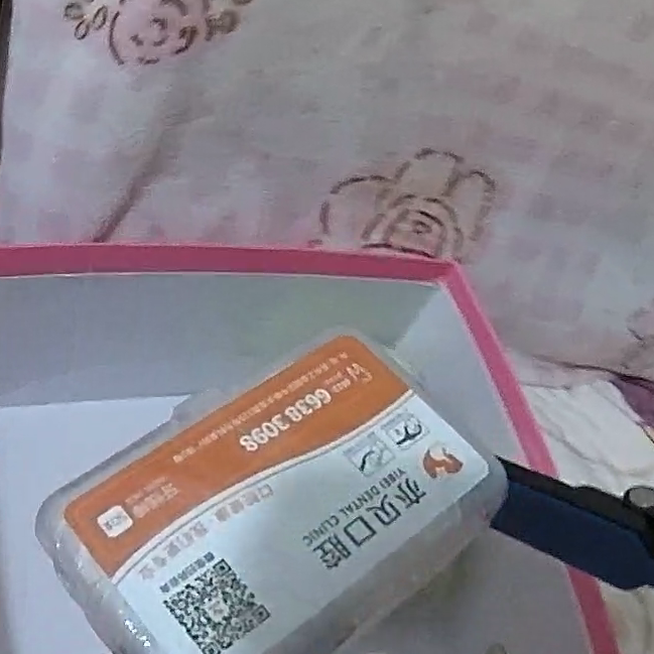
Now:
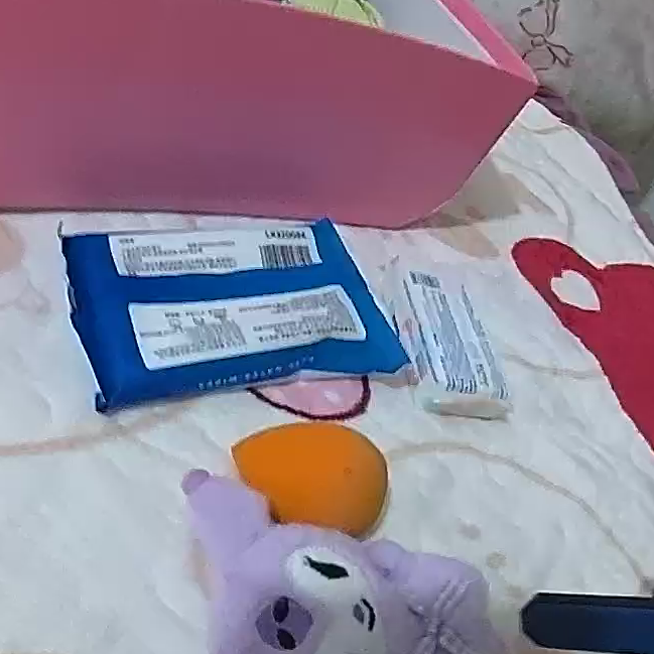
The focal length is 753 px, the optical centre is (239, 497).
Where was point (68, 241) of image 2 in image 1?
out of view
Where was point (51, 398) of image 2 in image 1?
out of view
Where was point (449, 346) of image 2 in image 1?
out of view
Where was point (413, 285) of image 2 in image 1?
out of view
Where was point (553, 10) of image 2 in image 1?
out of view
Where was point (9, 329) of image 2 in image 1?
out of view
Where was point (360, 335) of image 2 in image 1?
out of view
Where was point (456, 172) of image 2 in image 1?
out of view
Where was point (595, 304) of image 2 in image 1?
out of view
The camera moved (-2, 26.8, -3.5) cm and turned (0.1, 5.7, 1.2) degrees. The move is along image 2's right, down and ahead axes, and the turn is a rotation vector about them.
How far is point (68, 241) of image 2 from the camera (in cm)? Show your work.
In image 1: out of view, so can't triangulate
Depth by eye ~ 27.9 cm
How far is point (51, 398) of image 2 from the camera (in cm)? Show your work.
In image 1: out of view, so can't triangulate
Depth by eye ~ 25.6 cm
